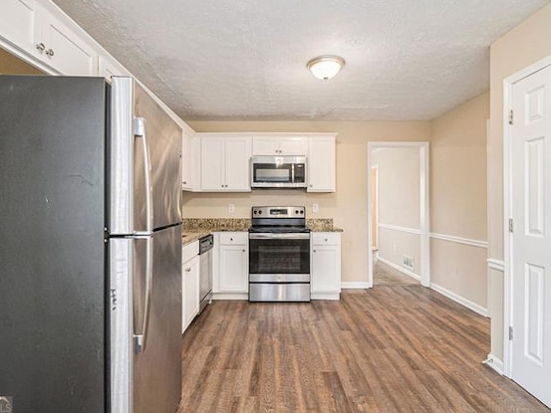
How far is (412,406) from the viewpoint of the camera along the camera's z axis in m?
1.83

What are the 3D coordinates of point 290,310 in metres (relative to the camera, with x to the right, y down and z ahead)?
(0.17, 1.24, 3.48)

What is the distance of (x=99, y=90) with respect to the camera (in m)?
1.08

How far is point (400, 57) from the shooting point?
2.46m

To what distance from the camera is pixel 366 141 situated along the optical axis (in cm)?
440

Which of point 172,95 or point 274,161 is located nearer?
point 172,95

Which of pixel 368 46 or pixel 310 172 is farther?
pixel 310 172

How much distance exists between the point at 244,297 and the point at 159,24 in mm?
3111

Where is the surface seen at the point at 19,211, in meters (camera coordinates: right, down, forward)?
(-0.93, 0.02, 1.05)

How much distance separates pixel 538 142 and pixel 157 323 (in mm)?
2487

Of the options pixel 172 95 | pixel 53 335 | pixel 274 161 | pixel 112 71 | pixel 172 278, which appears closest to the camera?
pixel 53 335

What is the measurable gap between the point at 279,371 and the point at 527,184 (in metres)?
2.16

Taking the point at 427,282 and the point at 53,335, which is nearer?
the point at 53,335

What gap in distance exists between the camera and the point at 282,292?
148 inches

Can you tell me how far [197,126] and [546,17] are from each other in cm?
379

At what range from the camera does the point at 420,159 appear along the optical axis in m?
4.51

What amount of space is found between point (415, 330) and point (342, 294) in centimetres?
128

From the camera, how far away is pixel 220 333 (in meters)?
2.84

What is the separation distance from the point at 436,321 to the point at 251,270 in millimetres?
2146

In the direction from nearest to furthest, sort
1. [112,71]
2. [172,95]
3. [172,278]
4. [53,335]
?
[53,335] → [172,278] → [112,71] → [172,95]

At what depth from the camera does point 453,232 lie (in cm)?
388

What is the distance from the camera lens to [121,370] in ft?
3.64

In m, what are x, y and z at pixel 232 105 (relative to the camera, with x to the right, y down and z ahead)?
(-0.54, -1.27, 3.67)
